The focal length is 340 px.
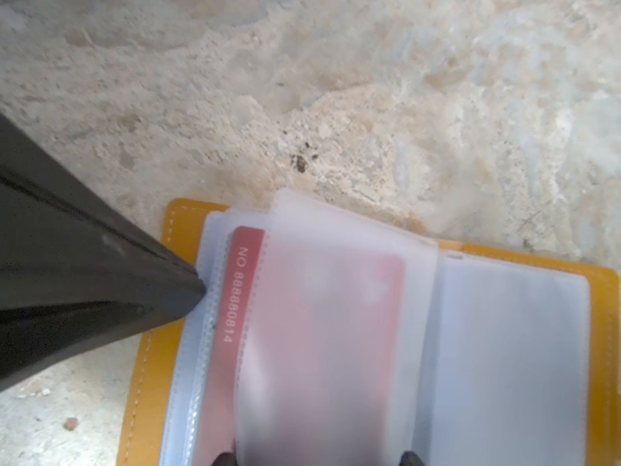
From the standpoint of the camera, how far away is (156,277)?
79 mm

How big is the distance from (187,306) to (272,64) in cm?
8.9

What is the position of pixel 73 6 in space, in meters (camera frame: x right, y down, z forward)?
(-0.085, -0.075, 0.133)

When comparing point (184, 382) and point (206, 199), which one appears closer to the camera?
point (184, 382)

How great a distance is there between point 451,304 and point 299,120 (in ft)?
0.267

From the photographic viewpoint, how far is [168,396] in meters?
0.098

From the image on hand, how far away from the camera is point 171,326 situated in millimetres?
103

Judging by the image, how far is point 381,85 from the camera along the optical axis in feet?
0.450

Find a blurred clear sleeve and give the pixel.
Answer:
(327, 372)

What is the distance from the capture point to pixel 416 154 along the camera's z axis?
13.1 centimetres

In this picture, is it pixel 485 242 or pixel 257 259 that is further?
pixel 485 242

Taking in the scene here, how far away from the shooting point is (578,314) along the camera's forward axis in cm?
11.7

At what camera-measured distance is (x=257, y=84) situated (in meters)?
0.133

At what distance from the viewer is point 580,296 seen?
11.9 cm

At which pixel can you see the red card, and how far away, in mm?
[245, 289], 100 mm

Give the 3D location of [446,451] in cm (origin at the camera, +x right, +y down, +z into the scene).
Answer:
(4.3, 6.5, 9.8)

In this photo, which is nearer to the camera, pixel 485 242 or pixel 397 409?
pixel 397 409

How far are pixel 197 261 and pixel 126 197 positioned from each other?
0.111 ft
